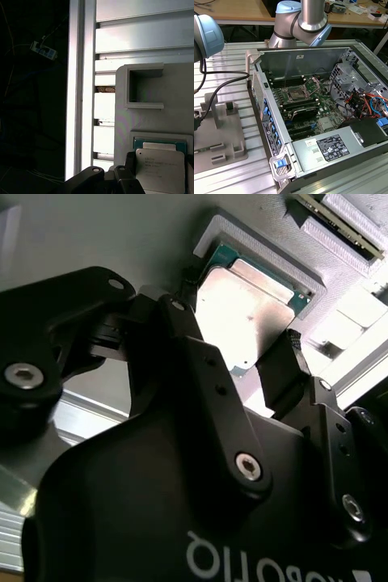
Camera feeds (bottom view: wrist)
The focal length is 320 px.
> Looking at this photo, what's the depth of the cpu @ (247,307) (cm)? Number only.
13.7
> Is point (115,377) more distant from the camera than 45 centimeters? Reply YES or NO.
NO
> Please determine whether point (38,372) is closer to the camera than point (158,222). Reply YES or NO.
YES
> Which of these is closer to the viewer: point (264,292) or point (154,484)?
point (154,484)
